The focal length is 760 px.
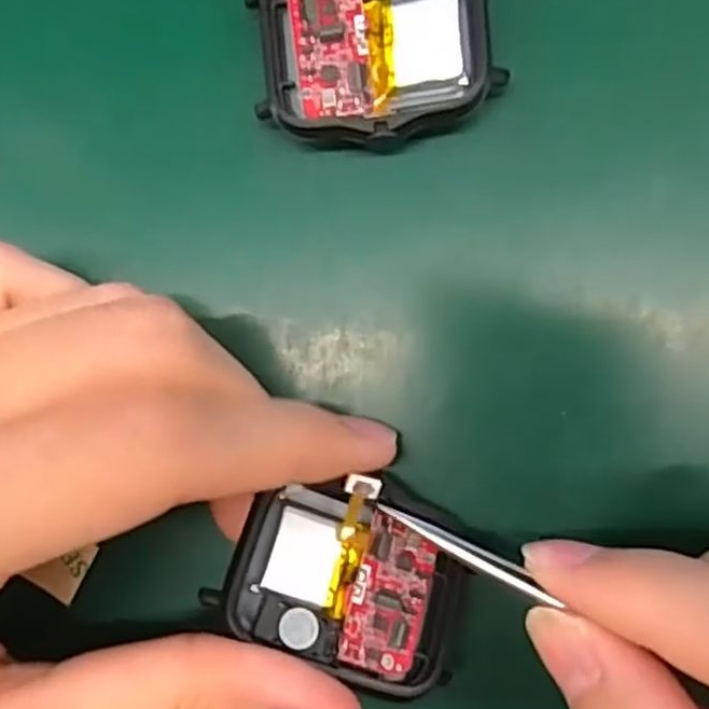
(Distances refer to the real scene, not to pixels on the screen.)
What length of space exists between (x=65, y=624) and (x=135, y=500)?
72mm

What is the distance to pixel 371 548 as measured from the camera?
146mm

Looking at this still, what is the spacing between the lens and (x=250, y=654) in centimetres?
12.3

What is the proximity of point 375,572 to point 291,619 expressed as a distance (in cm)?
1.9

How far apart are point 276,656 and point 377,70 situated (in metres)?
0.112

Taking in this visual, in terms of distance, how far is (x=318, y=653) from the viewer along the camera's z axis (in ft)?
0.438

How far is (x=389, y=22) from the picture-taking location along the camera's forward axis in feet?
0.512

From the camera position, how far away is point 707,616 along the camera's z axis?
0.105 meters

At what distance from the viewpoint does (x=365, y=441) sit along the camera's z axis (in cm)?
14.2

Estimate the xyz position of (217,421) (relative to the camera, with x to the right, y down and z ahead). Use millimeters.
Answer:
(-22, 12, 122)

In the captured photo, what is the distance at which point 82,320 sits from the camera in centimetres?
12.5

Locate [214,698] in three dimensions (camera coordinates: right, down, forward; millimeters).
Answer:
(-24, 58, 121)

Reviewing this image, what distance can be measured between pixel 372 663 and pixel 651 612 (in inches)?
2.04

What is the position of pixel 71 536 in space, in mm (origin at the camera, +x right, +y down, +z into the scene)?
(-41, 27, 106)

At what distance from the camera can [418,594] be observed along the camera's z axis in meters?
0.145

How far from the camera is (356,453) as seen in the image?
0.140 meters

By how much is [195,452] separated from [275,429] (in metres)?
0.017

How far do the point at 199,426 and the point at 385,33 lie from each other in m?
0.088
